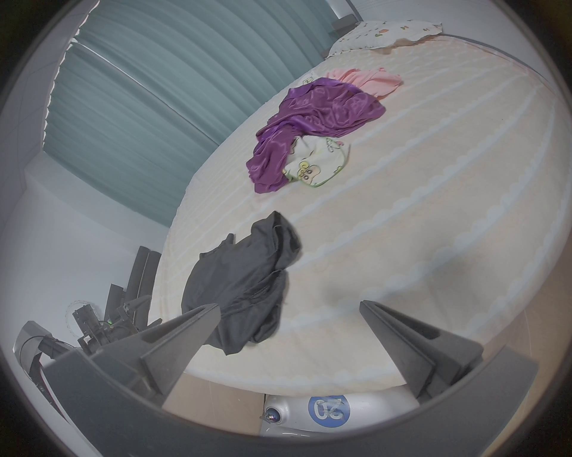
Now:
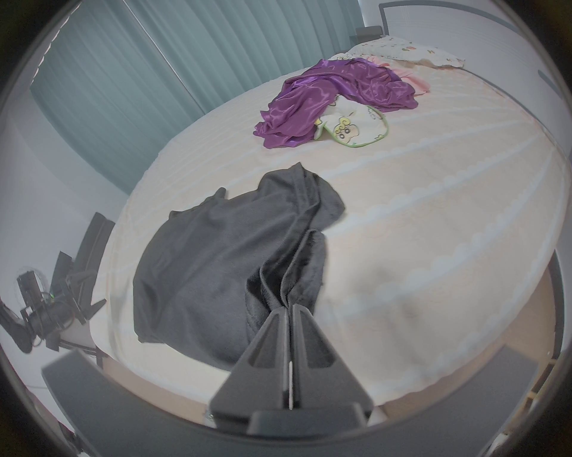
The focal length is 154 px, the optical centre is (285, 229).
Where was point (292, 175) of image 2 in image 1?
[267, 226]
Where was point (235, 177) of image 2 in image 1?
[239, 222]
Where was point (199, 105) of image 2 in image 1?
[210, 138]
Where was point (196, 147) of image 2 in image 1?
[212, 188]
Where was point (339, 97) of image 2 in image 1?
[297, 142]
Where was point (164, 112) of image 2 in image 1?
[181, 151]
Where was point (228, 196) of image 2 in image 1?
[235, 241]
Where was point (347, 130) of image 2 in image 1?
[309, 171]
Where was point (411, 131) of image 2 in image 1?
[372, 150]
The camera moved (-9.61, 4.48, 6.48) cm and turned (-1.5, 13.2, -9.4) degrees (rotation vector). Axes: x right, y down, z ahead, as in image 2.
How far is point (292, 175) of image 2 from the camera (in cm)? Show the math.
In image 1: (267, 226)
Lens distortion: small
Corrected for the turn = (267, 226) rotated by (1.5, -13.2, 9.4) degrees = (231, 216)
Disparity in x = 231 - 292 = -61 px
Pixels from centre = 231 - 285 = -54 px
Depth = (focal length × move right - pixels from centre × move ahead) / disparity = (154 × (-9.61) - (-54) × 6.48) / (-61) = (-1479.94 - (-349.92)) / (-61) = -1130.02 / (-61) = 18.5 cm
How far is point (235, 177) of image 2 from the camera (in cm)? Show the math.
In image 1: (239, 222)
Lens distortion: small
Corrected for the turn = (239, 222) rotated by (1.5, -13.2, 9.4) degrees = (199, 206)
Disparity in x = 199 - 235 = -36 px
Pixels from centre = 199 - 285 = -86 px
Depth = (focal length × move right - pixels from centre × move ahead) / disparity = (154 × (-9.61) - (-86) × 6.48) / (-36) = (-1479.94 - (-557.28)) / (-36) = -922.66 / (-36) = 25.6 cm
